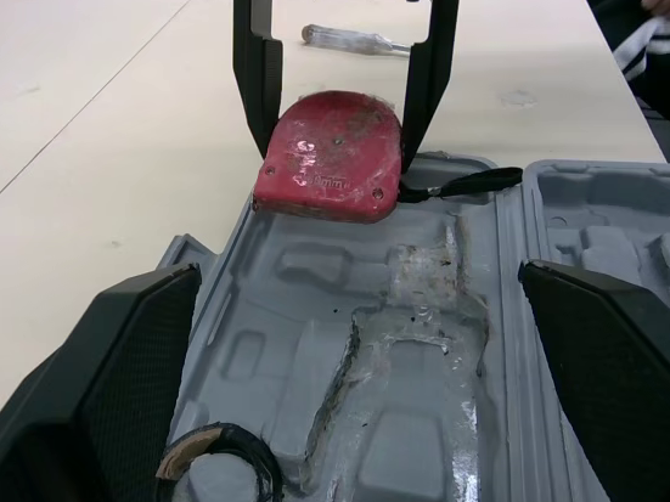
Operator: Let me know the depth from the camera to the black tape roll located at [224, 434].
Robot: 0.163 metres
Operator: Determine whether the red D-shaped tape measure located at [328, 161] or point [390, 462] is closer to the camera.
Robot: Point [390, 462]
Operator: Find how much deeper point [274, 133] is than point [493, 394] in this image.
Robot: 0.037 metres
